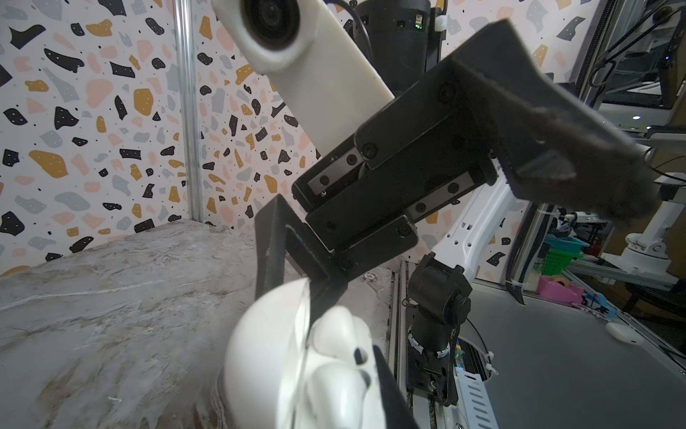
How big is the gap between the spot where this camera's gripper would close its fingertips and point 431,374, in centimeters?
34.5

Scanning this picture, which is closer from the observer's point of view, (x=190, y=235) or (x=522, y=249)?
(x=522, y=249)

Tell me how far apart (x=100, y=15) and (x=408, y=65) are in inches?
29.16

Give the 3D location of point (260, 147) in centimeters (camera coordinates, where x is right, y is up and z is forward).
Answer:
(-24.8, 23.2, 76.6)

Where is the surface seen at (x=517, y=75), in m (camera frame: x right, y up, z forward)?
(0.054, 0.042, 0.072)

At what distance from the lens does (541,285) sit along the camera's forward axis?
0.660 meters

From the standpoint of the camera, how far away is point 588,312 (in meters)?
0.606

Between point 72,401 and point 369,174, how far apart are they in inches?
16.31

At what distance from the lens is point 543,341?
1.585 feet

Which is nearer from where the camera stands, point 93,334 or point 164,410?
point 164,410

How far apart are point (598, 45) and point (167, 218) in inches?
45.43

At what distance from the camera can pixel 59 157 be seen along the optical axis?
0.507 metres

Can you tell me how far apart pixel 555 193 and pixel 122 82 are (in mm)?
847

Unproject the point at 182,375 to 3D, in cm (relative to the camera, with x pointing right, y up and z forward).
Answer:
(-20.8, -18.6, 32.2)

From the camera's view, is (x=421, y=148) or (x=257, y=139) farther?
(x=257, y=139)

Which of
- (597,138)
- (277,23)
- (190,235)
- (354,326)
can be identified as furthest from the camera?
(190,235)

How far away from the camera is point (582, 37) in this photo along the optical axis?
0.507 m

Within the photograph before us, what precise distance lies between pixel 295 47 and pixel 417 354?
16.83 inches

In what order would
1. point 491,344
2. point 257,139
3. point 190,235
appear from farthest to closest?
point 257,139
point 190,235
point 491,344

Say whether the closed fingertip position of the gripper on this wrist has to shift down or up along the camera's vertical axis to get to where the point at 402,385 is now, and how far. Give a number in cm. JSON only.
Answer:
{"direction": "down", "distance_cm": 16.6}

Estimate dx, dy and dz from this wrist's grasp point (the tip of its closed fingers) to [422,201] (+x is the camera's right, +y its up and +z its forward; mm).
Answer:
(49, 64, 42)

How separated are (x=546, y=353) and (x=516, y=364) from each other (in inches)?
3.50

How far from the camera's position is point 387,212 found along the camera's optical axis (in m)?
0.138

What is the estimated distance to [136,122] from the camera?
0.634m

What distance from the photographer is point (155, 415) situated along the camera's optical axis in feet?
0.904

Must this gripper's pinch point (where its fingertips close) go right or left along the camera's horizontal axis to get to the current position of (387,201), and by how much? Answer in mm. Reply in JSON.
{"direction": "right", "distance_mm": 29}

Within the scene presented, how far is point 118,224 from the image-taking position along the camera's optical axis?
2.098 ft
